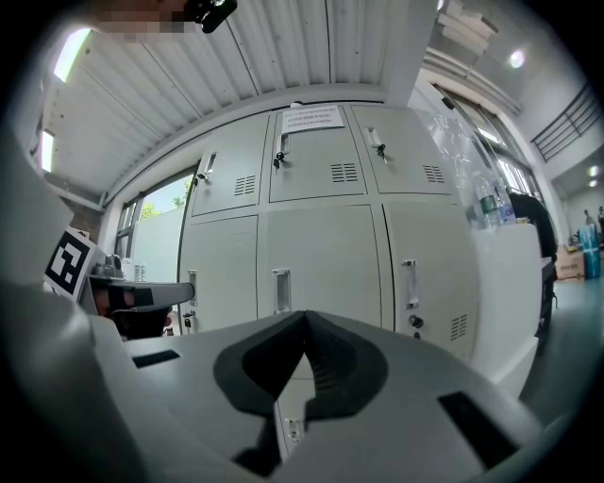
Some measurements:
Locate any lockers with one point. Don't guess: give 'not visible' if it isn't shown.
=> (321, 245)
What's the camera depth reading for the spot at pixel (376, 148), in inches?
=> Roughly 14.3 in from the viewpoint.
